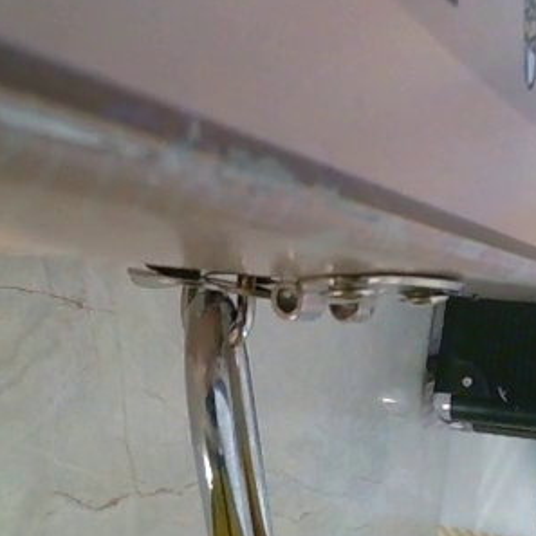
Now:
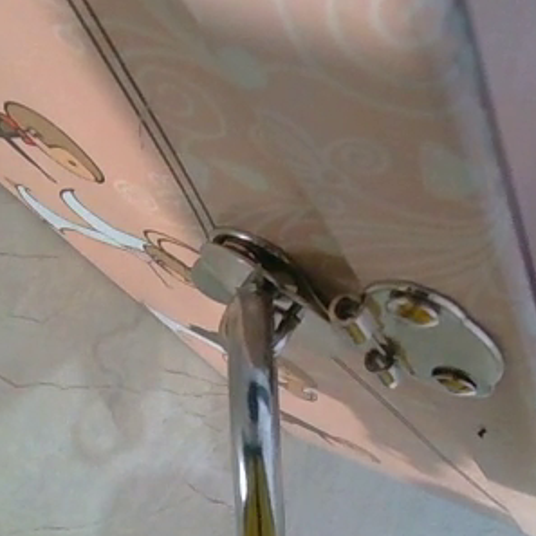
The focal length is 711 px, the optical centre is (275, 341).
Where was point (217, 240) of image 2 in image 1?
moved
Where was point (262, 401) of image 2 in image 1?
moved
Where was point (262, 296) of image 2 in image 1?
moved
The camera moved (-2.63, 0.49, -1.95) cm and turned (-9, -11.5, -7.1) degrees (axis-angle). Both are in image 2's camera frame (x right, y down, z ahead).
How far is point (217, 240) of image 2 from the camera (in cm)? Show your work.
Match in image 1: it moved, so can't triangulate
Estimated depth: about 8.0 cm
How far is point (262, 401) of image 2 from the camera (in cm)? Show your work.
Match in image 1: it moved, so can't triangulate
Estimated depth: about 7.3 cm
